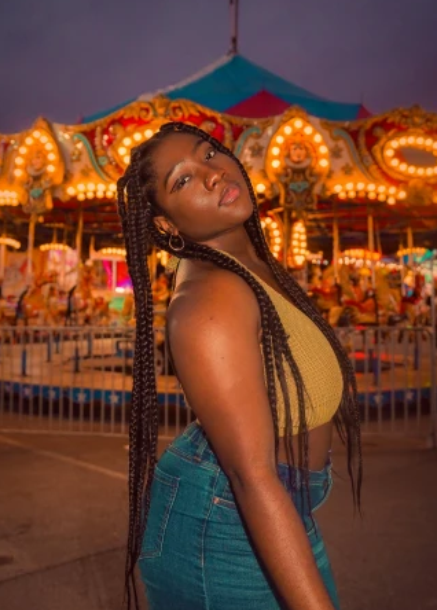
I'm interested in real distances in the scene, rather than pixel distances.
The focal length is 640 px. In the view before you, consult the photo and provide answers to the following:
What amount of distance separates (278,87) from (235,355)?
62.0ft

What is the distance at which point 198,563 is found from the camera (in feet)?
4.05

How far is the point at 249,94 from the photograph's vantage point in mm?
17910

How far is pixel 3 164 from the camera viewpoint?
1464 centimetres

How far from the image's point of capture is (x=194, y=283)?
1304 millimetres

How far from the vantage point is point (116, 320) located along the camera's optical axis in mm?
14597

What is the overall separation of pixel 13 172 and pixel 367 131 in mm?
7802

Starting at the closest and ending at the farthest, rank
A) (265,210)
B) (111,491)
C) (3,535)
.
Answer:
(3,535) → (111,491) → (265,210)

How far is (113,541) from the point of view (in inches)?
167

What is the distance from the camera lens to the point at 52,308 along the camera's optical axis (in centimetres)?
1584

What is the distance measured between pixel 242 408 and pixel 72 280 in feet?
79.9

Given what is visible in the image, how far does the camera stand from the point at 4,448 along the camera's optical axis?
23.0 ft

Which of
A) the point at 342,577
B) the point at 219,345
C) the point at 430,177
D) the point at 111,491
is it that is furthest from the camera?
the point at 430,177

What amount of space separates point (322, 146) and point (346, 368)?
484 inches

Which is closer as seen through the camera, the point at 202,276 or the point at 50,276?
the point at 202,276

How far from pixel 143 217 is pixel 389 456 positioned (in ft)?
19.2

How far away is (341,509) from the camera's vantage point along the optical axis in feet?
16.2

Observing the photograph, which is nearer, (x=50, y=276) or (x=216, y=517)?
(x=216, y=517)

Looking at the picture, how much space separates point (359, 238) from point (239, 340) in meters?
24.5

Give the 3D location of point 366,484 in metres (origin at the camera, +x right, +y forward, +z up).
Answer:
(1.27, 5.57, -1.54)

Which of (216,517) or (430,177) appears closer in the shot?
(216,517)

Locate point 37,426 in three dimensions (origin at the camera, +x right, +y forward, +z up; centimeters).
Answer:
(-231, 830, -155)

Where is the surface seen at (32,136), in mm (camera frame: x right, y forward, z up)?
(-4078, 14070, 3696)
